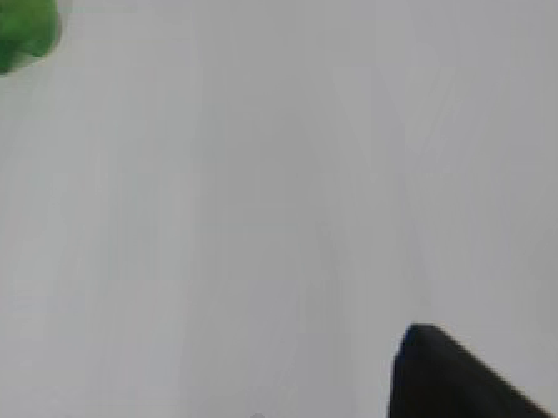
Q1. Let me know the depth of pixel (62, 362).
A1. 263 mm

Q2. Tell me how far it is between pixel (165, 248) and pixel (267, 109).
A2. 82 mm

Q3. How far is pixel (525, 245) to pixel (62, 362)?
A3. 171 mm

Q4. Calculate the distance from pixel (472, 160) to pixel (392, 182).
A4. 35 mm

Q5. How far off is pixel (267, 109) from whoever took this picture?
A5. 342 mm

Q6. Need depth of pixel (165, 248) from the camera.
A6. 294 mm

